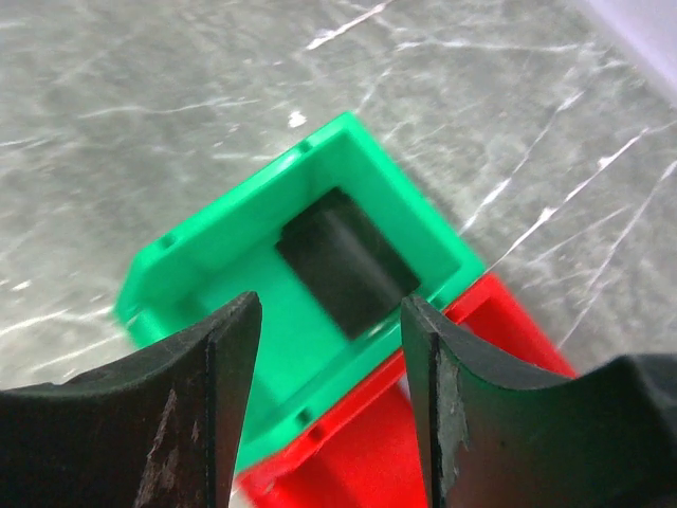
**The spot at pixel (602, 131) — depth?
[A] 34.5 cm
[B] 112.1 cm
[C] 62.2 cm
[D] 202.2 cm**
[A]

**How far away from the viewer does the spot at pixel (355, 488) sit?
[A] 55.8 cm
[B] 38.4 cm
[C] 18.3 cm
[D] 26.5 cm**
[D]

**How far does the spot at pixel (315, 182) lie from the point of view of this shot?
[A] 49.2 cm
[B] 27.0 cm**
[B]

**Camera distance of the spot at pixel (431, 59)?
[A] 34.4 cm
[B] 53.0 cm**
[A]

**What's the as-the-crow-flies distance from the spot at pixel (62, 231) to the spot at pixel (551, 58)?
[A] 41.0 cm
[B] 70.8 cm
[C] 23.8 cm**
[A]

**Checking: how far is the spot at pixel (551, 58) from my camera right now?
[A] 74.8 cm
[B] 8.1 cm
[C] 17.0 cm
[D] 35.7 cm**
[D]

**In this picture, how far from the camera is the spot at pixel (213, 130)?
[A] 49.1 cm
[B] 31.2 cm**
[B]

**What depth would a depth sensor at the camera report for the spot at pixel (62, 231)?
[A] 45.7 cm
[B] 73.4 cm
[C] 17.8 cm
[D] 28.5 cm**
[D]

